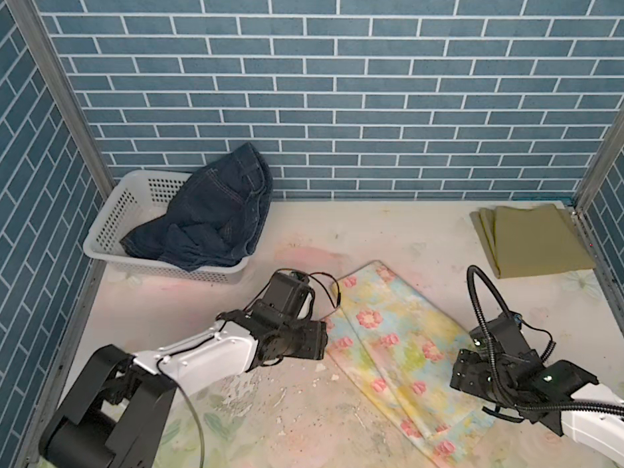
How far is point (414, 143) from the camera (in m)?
1.142
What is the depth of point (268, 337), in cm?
67.1
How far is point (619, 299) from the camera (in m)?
1.124
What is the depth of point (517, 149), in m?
1.162
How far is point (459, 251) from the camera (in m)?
1.152
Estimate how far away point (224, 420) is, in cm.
88.4
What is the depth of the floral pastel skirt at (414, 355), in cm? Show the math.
Opposite edges: (344, 274), (484, 436)
Physical size: about 41.5 cm
Size in pixels = sqrt((484 - 344)^2 + (436 - 274)^2) = 214 px
Focal length: about 490 px
Depth = focal length * physical size / size in pixels = 490 * 41.5 / 214 = 95.0 cm
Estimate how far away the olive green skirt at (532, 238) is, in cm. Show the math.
Opposite edges: (483, 245), (580, 232)
Physical size: about 23.2 cm
Size in pixels = sqrt((580 - 483)^2 + (245 - 232)^2) = 98 px
Depth = focal length * physical size / size in pixels = 490 * 23.2 / 98 = 116.0 cm
